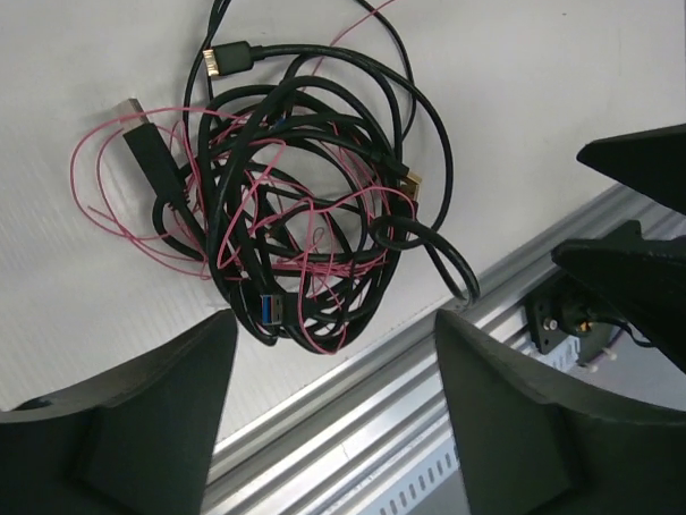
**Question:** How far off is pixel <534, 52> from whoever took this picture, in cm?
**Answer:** around 39.3 cm

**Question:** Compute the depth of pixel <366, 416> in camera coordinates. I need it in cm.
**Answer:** around 35.0 cm

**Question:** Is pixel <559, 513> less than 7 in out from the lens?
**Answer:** yes

